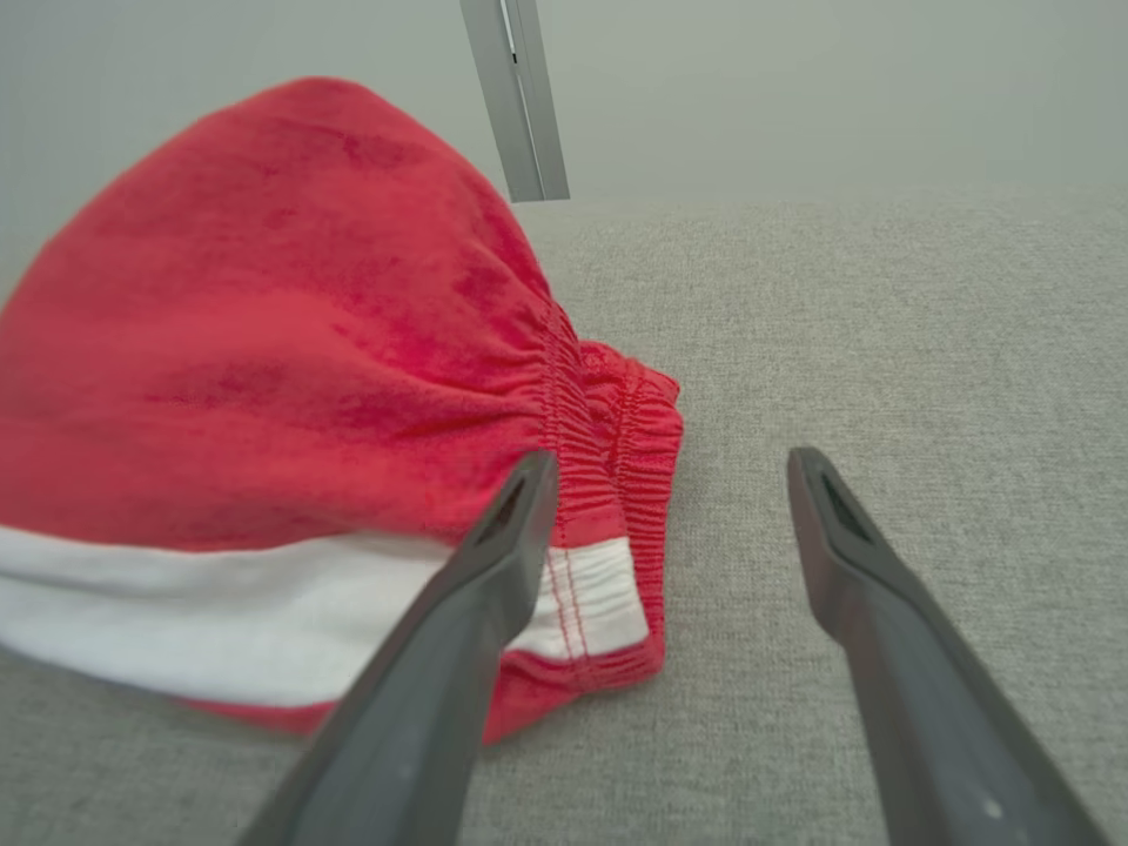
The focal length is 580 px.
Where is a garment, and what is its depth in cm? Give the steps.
Position in the image: (252, 375)
Edges: (266, 723), (319, 77)
Apparent span = √((319 − 266)² + (723 − 77)²) = 648 px
Actual span ≈ 13.3 cm
Depth = focal length × actual span ÷ apparent span = 580 × 13.3 ÷ 648 = 11.9 cm
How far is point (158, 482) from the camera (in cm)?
10.4
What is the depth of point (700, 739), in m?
0.123
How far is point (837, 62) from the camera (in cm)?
55.0
